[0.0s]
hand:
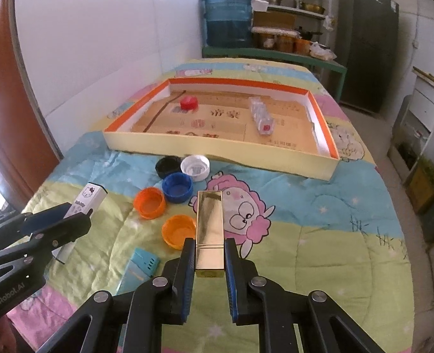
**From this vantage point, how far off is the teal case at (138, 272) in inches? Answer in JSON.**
{"value_in": 5.0}

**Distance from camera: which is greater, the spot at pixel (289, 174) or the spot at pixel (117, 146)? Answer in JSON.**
{"value": "spot at pixel (117, 146)"}

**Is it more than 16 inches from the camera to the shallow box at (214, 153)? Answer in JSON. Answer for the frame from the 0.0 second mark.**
{"value": false}

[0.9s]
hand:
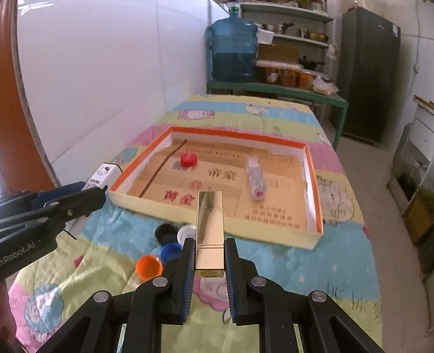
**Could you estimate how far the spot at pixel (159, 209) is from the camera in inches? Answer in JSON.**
{"value_in": 9.5}

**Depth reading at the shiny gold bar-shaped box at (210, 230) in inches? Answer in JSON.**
{"value_in": 4.7}

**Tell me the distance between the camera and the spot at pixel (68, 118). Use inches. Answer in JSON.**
{"value_in": 10.5}

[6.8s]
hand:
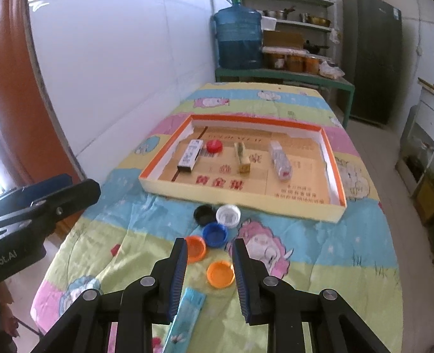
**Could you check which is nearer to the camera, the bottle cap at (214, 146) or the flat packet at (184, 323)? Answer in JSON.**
{"value": "flat packet"}

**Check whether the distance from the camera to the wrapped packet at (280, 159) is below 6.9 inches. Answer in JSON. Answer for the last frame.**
{"value": false}

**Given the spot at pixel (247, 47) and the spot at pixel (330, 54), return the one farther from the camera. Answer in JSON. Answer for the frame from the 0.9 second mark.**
{"value": "spot at pixel (330, 54)"}

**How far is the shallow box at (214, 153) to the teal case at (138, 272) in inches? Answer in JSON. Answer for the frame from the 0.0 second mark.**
{"value_in": 5.7}

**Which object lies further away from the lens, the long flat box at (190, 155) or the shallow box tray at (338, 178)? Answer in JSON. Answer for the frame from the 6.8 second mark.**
{"value": "long flat box"}

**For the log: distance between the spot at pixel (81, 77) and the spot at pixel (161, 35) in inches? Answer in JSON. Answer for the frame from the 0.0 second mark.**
{"value_in": 14.7}

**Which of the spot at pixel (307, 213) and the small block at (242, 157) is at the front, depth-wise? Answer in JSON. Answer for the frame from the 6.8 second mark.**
{"value": "spot at pixel (307, 213)"}

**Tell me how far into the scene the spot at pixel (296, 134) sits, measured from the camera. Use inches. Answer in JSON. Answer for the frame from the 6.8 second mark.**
{"value_in": 15.5}

